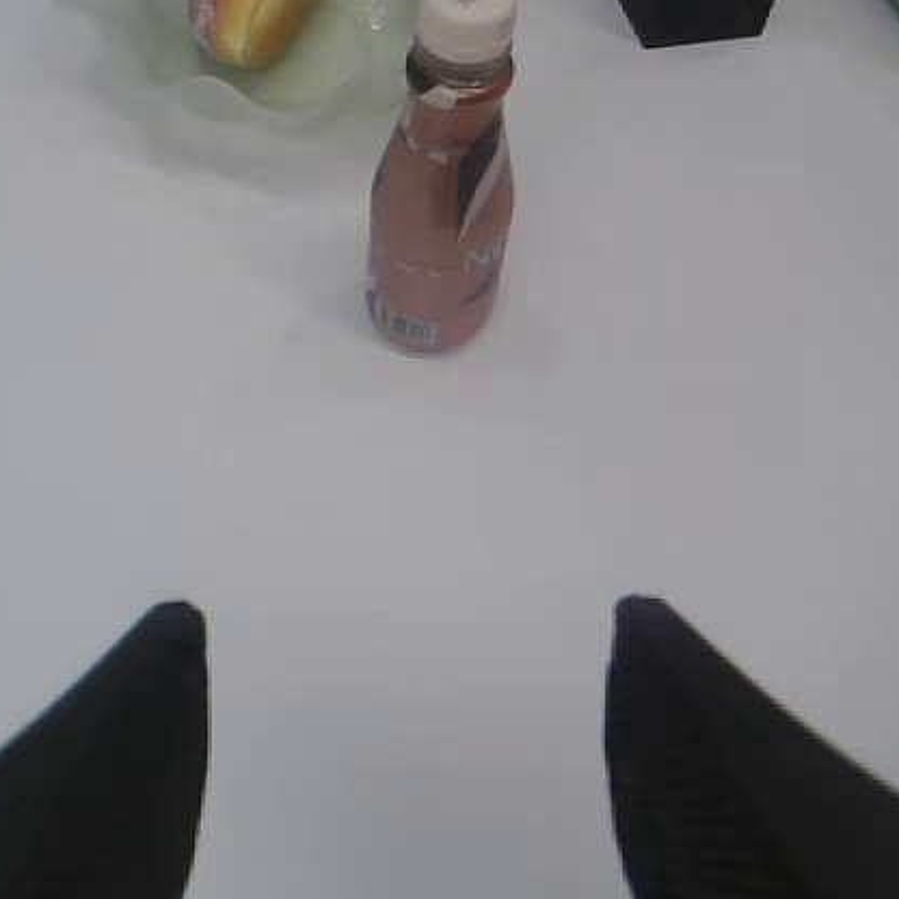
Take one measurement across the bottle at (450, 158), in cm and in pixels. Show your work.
Physical size: about 4.5 cm
Endpoints: (385, 155), (508, 161)
Apparent size = sqrt((508 - 385)^2 + (161 - 155)^2) = 123 px
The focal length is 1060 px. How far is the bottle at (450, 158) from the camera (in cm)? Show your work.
Distance from the camera = focal length * physical size / apparent size = 1060 * 4.5 / 123 = 38.8 cm
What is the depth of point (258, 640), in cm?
38.1
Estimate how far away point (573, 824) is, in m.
0.353
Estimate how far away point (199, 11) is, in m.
0.505
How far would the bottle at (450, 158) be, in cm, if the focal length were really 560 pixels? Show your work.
Distance from the camera = focal length * physical size / apparent size = 560 * 4.5 / 123 = 20.5 cm
